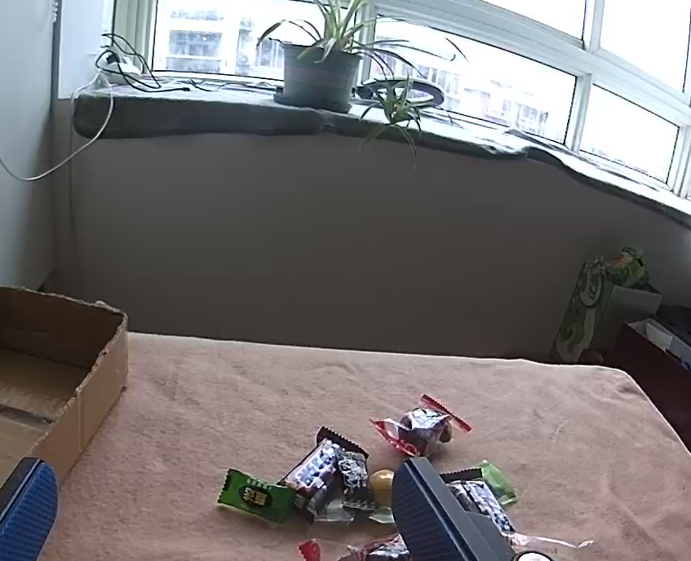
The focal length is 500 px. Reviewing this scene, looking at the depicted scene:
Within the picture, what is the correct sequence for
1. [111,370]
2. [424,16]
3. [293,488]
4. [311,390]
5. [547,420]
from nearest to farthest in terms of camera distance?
[293,488] < [111,370] < [311,390] < [547,420] < [424,16]

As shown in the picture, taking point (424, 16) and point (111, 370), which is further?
point (424, 16)

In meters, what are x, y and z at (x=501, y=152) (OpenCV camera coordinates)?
(0.306, -0.243, 0.912)

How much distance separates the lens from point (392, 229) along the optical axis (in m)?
0.93

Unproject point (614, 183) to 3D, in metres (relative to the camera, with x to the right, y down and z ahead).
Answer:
(0.628, -0.229, 1.021)

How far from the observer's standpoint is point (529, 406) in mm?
481

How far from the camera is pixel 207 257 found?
87.1 centimetres

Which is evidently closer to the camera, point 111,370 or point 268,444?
point 111,370

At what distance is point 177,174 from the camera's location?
0.80 metres

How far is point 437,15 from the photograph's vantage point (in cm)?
149.6

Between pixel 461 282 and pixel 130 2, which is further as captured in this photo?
pixel 130 2

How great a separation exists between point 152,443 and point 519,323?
3.070 feet

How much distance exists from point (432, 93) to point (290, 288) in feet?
2.67

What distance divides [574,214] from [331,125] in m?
0.56

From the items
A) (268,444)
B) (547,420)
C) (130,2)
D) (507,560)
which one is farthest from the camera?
(130,2)

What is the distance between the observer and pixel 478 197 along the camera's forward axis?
94.1 centimetres

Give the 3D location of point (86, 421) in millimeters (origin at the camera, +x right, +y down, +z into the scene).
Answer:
(-172, 95, 296)

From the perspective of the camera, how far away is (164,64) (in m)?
1.42

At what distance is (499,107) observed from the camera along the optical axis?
170.0 cm

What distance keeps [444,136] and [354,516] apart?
0.73 metres

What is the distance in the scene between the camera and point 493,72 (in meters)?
1.64

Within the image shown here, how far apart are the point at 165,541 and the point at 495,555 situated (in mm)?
244

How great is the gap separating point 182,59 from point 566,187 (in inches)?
46.17
